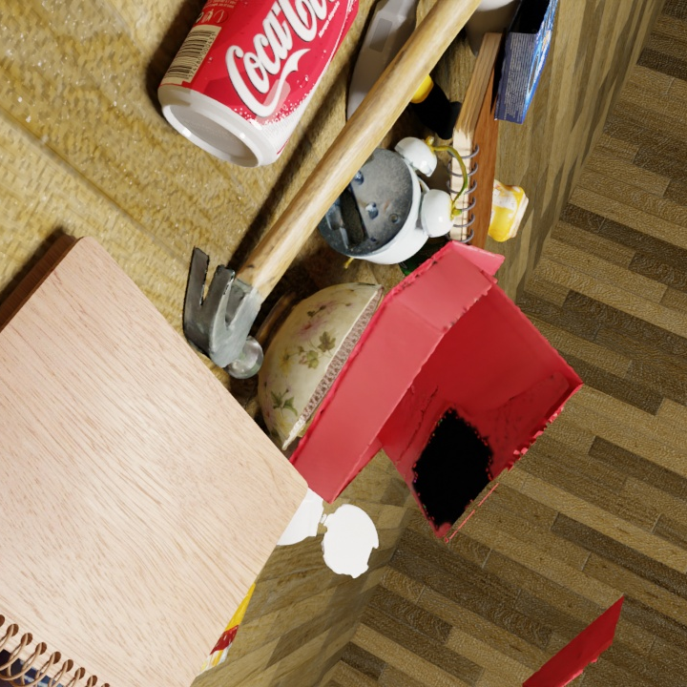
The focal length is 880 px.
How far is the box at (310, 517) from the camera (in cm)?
82.8
